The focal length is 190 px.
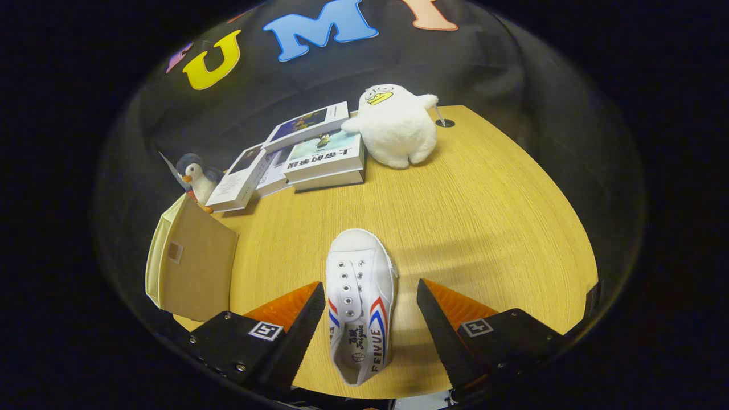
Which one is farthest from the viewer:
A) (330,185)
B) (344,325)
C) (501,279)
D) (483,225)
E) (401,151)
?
(330,185)

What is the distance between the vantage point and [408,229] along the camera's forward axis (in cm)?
28.6

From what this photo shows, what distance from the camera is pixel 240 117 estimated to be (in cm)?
53.7

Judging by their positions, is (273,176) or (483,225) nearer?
(483,225)

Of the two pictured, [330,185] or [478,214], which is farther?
[330,185]

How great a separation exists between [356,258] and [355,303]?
0.209 ft

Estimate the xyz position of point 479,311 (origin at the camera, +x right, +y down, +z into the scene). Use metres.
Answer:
(0.067, 0.069, 0.083)

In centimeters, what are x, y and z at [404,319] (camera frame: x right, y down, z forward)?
(4.5, 16.2, 20.5)

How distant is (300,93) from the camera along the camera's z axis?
52.2 cm

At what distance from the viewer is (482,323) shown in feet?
0.216

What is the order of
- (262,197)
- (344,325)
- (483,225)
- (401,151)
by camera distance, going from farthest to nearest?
1. (262,197)
2. (401,151)
3. (483,225)
4. (344,325)

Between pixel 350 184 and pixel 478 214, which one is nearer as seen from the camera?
pixel 478 214

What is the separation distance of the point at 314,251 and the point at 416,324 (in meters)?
0.210

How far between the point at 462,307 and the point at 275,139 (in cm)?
51.9

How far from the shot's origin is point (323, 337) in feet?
0.678

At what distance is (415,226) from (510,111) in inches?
28.25

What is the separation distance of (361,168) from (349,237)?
0.160 metres

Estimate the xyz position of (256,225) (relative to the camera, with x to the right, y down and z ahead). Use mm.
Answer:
(-263, 36, 376)

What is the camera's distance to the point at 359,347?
0.495 ft

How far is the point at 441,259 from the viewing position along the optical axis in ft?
0.799

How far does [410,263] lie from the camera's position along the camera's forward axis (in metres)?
0.251

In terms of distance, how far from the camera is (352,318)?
0.172 metres

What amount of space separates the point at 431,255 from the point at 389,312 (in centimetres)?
11.2
